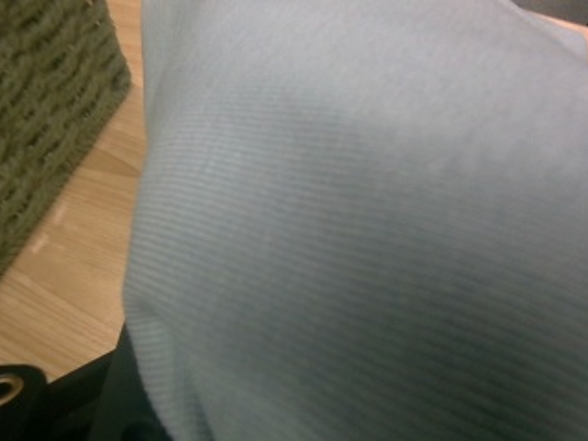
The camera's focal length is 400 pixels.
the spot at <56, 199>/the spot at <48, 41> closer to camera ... the spot at <48, 41>
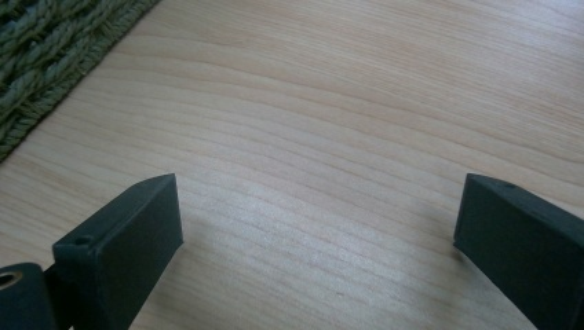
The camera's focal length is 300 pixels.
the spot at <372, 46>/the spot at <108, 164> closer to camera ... the spot at <108, 164>
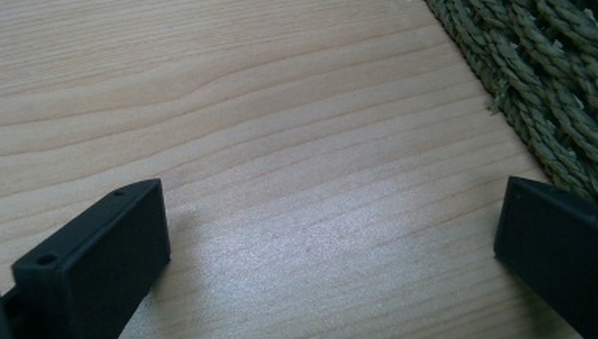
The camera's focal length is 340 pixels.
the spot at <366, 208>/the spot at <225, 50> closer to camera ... the spot at <366, 208>
